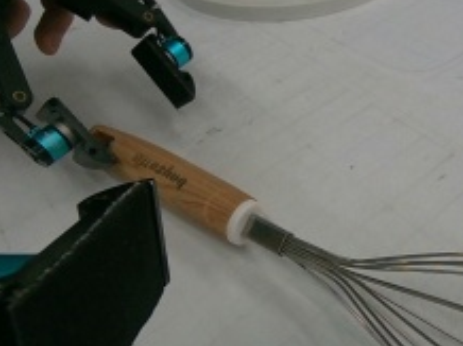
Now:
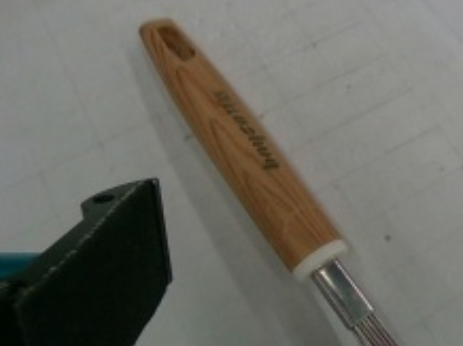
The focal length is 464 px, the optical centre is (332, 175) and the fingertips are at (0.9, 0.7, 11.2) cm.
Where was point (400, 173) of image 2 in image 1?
[352, 132]
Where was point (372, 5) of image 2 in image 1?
[314, 55]
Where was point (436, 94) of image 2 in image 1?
[367, 89]
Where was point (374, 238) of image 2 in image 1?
[342, 169]
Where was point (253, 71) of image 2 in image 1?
[240, 100]
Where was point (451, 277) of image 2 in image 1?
[402, 178]
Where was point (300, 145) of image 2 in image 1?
[280, 131]
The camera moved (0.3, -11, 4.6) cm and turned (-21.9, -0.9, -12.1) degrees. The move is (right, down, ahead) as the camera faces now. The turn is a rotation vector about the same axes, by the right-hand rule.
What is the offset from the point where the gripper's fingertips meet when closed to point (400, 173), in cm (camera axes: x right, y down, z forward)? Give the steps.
Same point in image 1: (352, 132)
Lens distortion: small
Without the rotation = (352, 132) rotated by (21.9, 0.9, 12.1) degrees = (392, -55)
Shift in y = -55 - 173 = -228 px
Pixels from centre = -55 - 175 = -230 px
Depth = (focal length * move down - pixels from centre * move ahead) / shift = (464 * (-11) - (-230) * 4.6) / (-228) = (-5104 - (-1058)) / (-228) = -4046 / (-228) = 17.7 cm
Right of the camera = (x - centre x) * depth / focal length = (400 - 332) * 17.7 / 464 = 2.6 cm
Down from the camera = (y - centre y) * depth / focal length = (173 - 175) * 17.7 / 464 = -0.1 cm
From the fingertips = (right, down, depth) - fingertips = (2.6, -0.1, 17.7) - (0.9, 0.7, 11.2) = (1.7, -0.8, 6.5) cm
Between the fingers? no
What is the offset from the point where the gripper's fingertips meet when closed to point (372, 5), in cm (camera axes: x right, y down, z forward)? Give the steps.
Same point in image 1: (314, 55)
Lens distortion: small
Without the rotation = (314, 55) rotated by (21.9, 0.9, 12.1) degrees = (371, -166)
Shift in y = -166 - 5 = -171 px
Pixels from centre = -166 - 175 = -341 px
Depth = (focal length * move down - pixels from centre * move ahead) / shift = (464 * (-11) - (-341) * 4.6) / (-171) = (-5104 - (-1568.6)) / (-171) = -3535.4 / (-171) = 20.7 cm
Right of the camera = (x - centre x) * depth / focal length = (372 - 332) * 20.7 / 464 = 1.8 cm
Down from the camera = (y - centre y) * depth / focal length = (5 - 175) * 20.7 / 464 = -7.6 cm
From the fingertips = (right, down, depth) - fingertips = (1.8, -7.6, 20.7) - (0.9, 0.7, 11.2) = (0.9, -8.3, 9.5) cm
Between the fingers? no
